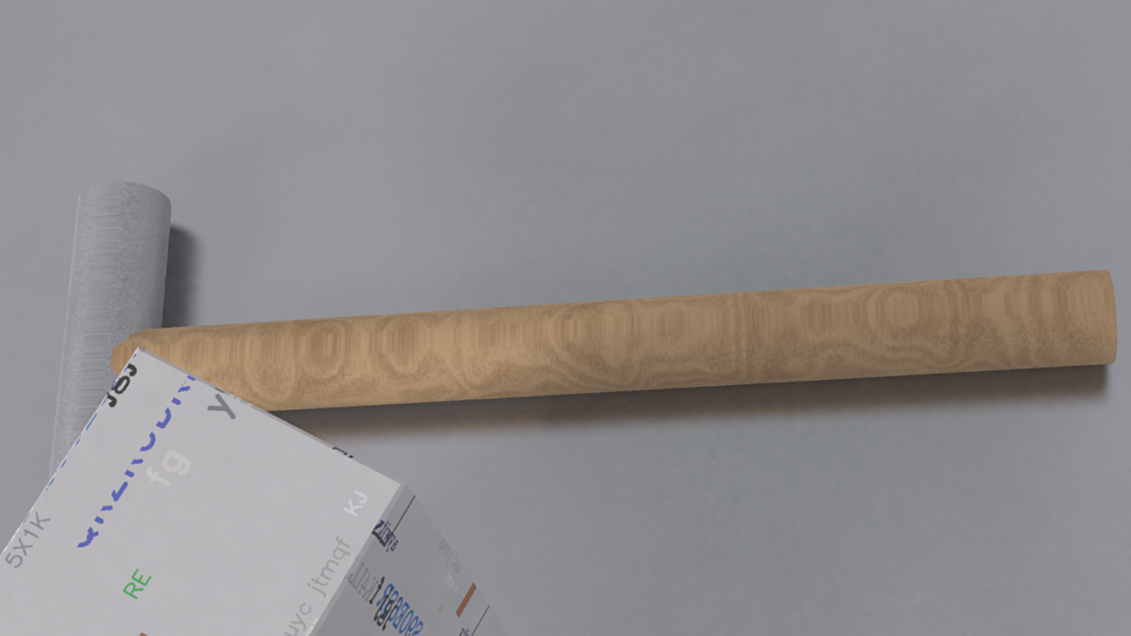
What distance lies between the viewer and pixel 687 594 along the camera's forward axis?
1.800 feet

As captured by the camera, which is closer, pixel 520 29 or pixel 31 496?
pixel 31 496

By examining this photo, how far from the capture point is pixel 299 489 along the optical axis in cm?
40.9

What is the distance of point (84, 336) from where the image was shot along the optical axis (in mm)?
576

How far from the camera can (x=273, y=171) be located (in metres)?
0.62

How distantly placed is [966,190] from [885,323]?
0.202ft

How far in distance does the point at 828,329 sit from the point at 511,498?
0.10 metres

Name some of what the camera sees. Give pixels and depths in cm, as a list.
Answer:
- hammer (551, 333): 55.7 cm

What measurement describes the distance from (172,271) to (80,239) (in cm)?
3.1

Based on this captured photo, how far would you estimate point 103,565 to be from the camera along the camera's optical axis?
1.341ft

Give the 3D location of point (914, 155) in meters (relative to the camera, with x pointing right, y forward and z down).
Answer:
(0.099, 0.590, -0.046)

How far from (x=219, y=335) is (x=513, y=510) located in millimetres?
95

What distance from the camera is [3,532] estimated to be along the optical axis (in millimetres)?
586

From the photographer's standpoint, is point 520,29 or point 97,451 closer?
point 97,451

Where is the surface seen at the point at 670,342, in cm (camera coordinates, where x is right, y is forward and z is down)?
(2.8, 55.1, 0.6)

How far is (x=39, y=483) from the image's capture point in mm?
590

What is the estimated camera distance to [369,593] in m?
0.41

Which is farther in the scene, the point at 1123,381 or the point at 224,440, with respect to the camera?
the point at 1123,381
